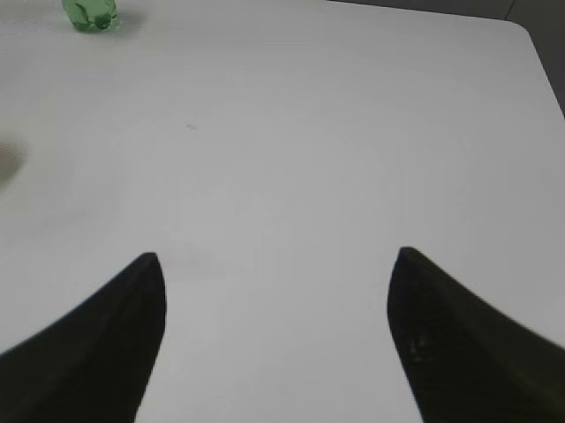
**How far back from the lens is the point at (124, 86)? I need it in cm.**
48.4

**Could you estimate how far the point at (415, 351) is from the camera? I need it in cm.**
10.4

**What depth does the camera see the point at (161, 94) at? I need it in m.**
0.478

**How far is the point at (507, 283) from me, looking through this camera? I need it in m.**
0.355

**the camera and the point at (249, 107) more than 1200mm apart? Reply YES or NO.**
NO.

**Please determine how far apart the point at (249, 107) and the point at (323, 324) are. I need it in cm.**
25.1

